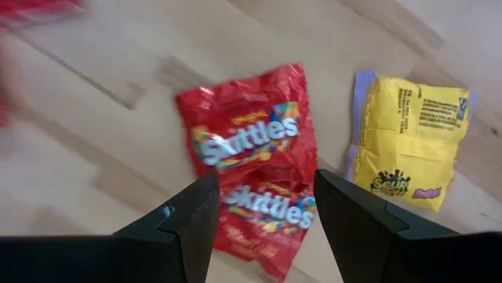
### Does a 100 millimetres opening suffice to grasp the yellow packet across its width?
yes

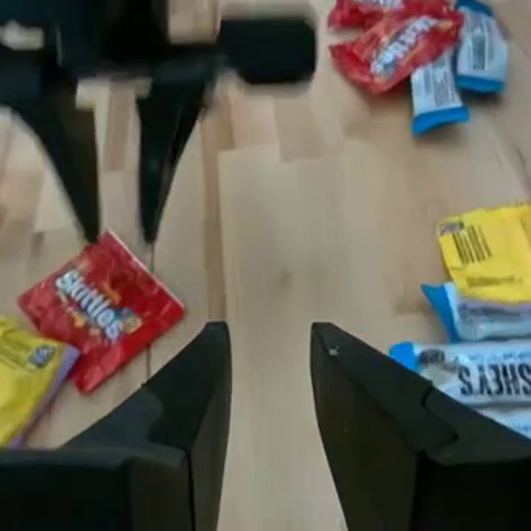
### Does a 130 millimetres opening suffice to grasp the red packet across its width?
yes

